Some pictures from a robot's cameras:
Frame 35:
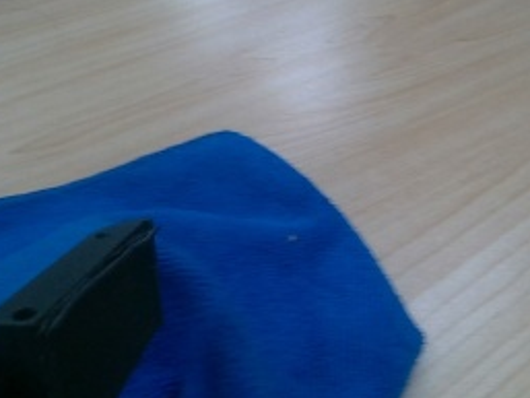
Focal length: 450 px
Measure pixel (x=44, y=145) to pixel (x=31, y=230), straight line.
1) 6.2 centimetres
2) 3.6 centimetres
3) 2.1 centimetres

1

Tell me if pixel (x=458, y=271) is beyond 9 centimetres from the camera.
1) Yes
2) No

1

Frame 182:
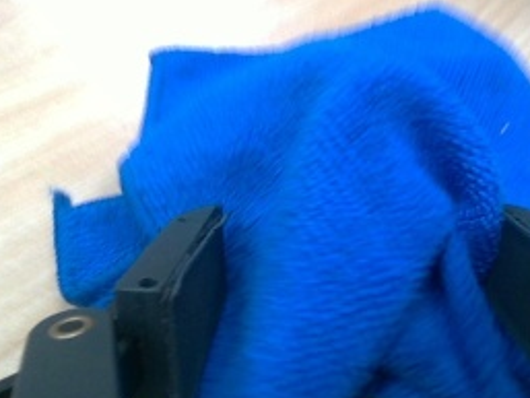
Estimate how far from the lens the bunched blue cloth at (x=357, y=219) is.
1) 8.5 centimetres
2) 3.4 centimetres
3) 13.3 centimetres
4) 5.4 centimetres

1

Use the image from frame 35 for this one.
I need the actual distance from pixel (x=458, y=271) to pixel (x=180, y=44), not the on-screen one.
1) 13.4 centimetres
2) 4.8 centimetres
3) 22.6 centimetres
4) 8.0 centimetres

3

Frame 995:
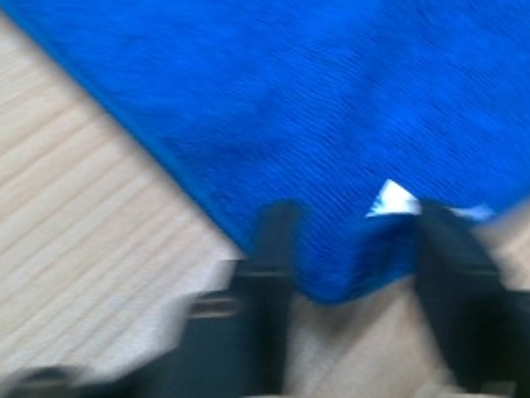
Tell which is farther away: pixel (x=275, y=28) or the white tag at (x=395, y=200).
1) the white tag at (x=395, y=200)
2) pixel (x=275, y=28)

2

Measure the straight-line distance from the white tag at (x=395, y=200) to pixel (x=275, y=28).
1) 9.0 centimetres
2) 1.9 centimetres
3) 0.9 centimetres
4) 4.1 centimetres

1

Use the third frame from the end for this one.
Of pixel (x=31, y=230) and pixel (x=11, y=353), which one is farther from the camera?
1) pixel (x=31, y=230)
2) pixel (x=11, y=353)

1

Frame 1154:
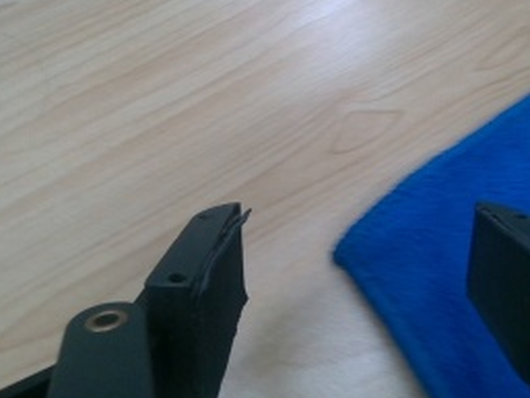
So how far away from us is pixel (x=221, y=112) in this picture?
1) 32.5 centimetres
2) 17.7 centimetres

2

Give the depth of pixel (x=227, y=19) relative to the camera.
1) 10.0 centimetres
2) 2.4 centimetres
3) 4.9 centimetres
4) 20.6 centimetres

4

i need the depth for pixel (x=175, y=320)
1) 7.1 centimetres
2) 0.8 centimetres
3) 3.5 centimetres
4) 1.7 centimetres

1

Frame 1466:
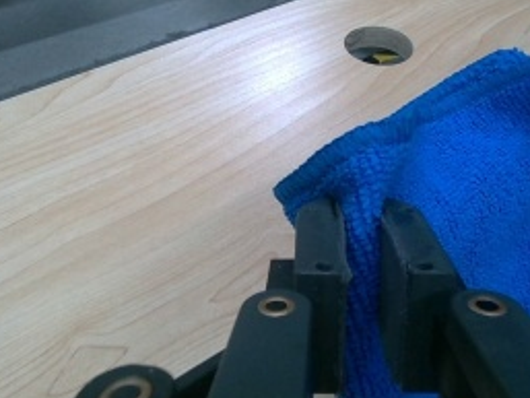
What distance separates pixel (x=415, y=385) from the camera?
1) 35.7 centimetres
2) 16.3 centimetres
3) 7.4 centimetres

3

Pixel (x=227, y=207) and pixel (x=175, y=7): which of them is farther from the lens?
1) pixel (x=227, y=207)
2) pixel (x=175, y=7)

2

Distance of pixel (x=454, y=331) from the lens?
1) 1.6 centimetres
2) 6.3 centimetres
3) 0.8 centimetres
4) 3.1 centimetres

2

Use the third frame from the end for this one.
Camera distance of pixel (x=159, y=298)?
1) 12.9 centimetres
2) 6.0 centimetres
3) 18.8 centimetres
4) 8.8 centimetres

1

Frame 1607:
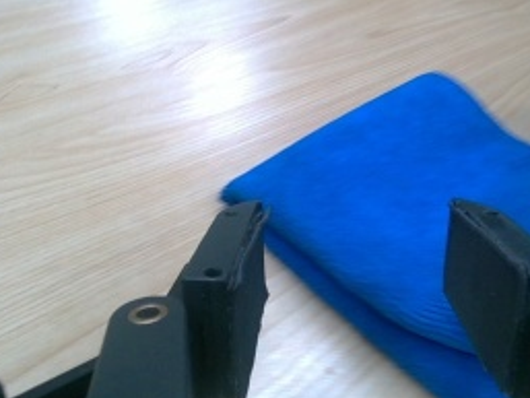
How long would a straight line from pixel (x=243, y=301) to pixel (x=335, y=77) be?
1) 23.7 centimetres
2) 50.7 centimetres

1

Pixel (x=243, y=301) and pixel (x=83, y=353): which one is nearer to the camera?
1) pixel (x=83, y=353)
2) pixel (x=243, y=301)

2

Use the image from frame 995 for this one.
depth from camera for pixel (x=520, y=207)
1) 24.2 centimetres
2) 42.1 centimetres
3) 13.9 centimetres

3

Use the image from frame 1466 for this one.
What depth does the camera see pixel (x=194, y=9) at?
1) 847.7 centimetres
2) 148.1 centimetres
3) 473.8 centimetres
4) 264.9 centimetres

2

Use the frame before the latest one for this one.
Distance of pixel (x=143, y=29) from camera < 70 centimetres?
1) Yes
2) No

2

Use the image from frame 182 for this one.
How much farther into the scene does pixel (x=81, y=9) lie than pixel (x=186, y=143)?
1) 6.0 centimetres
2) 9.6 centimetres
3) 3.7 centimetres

2

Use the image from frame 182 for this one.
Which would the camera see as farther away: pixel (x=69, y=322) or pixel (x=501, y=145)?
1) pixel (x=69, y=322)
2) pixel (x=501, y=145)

2

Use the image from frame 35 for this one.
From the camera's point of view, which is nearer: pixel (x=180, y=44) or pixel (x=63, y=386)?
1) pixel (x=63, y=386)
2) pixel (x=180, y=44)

1

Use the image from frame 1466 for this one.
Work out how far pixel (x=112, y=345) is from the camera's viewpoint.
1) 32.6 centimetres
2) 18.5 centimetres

2

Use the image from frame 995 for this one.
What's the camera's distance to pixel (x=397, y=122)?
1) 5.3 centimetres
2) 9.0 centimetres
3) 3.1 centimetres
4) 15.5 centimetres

4

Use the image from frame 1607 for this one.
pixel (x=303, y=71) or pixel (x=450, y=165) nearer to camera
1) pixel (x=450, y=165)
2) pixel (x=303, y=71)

1

